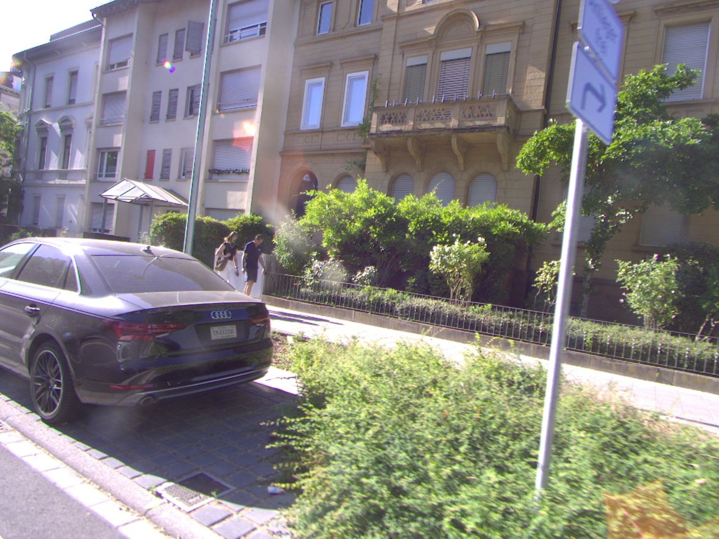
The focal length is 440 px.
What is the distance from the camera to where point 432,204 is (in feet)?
39.7

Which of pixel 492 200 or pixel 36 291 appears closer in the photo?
pixel 36 291

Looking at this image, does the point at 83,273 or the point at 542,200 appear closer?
the point at 83,273

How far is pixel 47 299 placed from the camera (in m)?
3.84

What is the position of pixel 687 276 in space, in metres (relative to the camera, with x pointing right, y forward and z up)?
(7.01, 9.08, -0.15)

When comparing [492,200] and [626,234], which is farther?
[492,200]

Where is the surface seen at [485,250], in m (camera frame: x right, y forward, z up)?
(3.11, 10.80, 0.45)

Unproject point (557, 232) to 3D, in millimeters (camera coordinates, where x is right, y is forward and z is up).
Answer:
(5562, 12179, 999)

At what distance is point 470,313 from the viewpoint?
9610 mm

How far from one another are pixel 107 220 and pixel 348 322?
62.8ft

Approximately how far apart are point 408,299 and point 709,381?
5695 mm

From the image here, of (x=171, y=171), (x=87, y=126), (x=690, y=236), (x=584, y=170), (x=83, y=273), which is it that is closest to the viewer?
(x=584, y=170)

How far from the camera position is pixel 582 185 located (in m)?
2.27

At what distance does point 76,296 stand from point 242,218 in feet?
45.3

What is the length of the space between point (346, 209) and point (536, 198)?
5463 mm

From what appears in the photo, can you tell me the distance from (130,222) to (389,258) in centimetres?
1675

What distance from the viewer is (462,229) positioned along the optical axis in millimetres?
11470

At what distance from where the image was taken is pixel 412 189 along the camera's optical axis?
1452cm

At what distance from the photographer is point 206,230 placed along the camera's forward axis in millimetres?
14912

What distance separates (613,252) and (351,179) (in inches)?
360

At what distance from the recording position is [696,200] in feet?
26.4

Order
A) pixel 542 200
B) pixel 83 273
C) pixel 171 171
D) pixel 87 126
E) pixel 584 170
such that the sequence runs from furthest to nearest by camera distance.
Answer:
pixel 87 126 > pixel 171 171 > pixel 542 200 > pixel 83 273 > pixel 584 170

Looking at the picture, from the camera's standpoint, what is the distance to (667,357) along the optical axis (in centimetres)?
696
